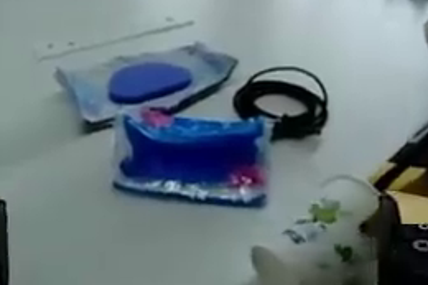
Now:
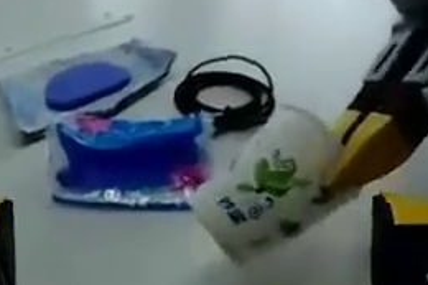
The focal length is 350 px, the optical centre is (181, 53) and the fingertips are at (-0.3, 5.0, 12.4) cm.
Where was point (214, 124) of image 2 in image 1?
[273, 129]
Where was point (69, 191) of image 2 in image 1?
[131, 180]
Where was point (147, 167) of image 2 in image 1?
[207, 163]
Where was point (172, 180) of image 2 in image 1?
[229, 178]
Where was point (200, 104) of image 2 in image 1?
[258, 110]
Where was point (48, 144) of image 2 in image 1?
[114, 133]
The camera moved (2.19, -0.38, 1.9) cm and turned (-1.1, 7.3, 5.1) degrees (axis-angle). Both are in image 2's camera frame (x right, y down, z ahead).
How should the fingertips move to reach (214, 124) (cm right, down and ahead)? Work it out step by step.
Match in image 1: (273, 129)
Lens distortion: too large to triangulate
Estimated depth ≈ 34.0 cm
Right of the camera = (x − centre x) × depth ÷ focal length = (214 − 181) × 34.0 ÷ 350 = 3.2 cm
Down from the camera = (y − centre y) × depth ÷ focal length = (124 − 53) × 34.0 ÷ 350 = 6.9 cm
From the fingertips = (right, down, depth) − fingertips = (3.2, 6.9, 34.0) − (-0.3, 5.0, 12.4) = (3.5, 1.9, 21.6) cm
Between the fingers? no
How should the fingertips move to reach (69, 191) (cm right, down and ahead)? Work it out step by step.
Match in image 1: (131, 180)
Lens distortion: too large to triangulate
Estimated depth ≈ 25.7 cm
Right of the camera ≈ -9.0 cm
Down from the camera ≈ 11.2 cm
From the fingertips = (right, down, depth) − fingertips = (-9.0, 11.2, 25.7) − (-0.3, 5.0, 12.4) = (-8.7, 6.2, 13.3) cm
Between the fingers? no
